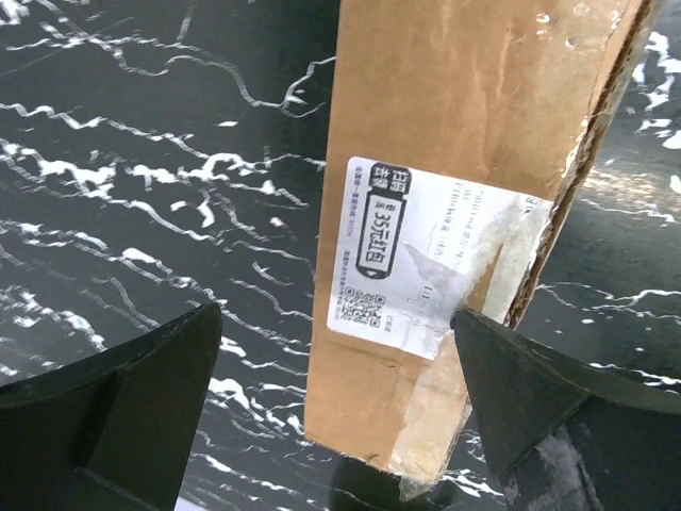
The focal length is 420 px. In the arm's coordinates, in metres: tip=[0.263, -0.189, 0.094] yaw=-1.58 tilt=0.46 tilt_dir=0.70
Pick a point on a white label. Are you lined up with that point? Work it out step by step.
White label: pixel (421, 233)
Spot straight below the gripper: (347, 294)
Gap right in the image ≈ 0.026 m
Gap up in the image ≈ 0.030 m
Image right, in the arm's axes = (cos(yaw), sin(yaw)) = (cos(-1.58), sin(-1.58)) = (-0.009, -1.000)
Image up, in the arm's axes = (-sin(yaw), cos(yaw)) = (1.000, -0.009)
Move = gap right * image right + gap up * image up = 0.026 * (-0.009, -1.000) + 0.030 * (1.000, -0.009) = (0.030, -0.026) m
New position = tip + move = (0.263, -0.189) + (0.030, -0.026) = (0.293, -0.215) m
Length of the move = sqrt(0.030^2 + (-0.026)^2) = 0.040 m
Lined up (within 0.02 m)? 0.040 >= 0.02, so no
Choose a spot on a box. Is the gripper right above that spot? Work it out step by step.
Box: pixel (474, 106)
Spot straight below the gripper: (347, 294)
Gap right in the image ≈ 0.036 m
Gap up in the image ≈ 0.071 m
Image right, in the arm's axes = (cos(yaw), sin(yaw)) = (cos(-1.58), sin(-1.58)) = (-0.009, -1.000)
Image up, in the arm's axes = (-sin(yaw), cos(yaw)) = (1.000, -0.009)
Move = gap right * image right + gap up * image up = 0.036 * (-0.009, -1.000) + 0.071 * (1.000, -0.009) = (0.071, -0.037) m
New position = tip + move = (0.263, -0.189) + (0.071, -0.037) = (0.334, -0.226) m
Length of the move = sqrt(0.071^2 + (-0.037)^2) = 0.080 m
Lined up (within 0.02 m)? 0.080 >= 0.02, so no
